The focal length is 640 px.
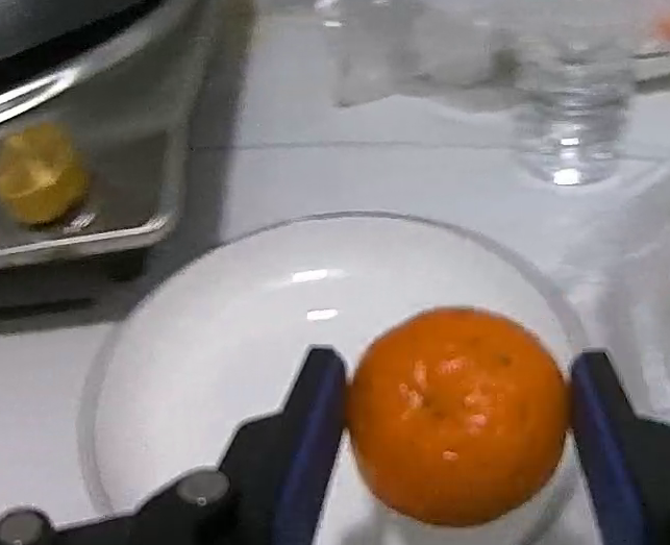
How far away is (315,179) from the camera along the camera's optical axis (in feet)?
1.19

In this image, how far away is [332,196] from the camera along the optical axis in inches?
13.72

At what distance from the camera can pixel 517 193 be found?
329 mm

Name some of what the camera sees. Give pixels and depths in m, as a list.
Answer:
- orange mandarin (457,417): 0.107 m
- white plate (249,305): 0.270 m

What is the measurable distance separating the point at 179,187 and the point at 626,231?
0.609 feet

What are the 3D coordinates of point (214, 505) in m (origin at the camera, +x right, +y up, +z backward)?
(-0.017, -0.031, -0.080)

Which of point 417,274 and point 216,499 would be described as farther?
point 417,274

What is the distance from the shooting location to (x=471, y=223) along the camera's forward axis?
0.32 meters

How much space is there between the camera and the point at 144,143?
10.54 inches

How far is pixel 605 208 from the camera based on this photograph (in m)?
0.31

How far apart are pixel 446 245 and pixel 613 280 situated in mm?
72

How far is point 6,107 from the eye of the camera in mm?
299

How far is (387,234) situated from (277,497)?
19.6 cm

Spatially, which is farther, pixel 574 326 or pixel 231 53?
pixel 231 53

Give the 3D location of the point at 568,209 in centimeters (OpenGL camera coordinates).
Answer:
(12.0, 3.2, -31.3)

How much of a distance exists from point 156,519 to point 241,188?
30.1cm

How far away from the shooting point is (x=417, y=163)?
1.187 feet

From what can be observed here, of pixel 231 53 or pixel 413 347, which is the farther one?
pixel 231 53
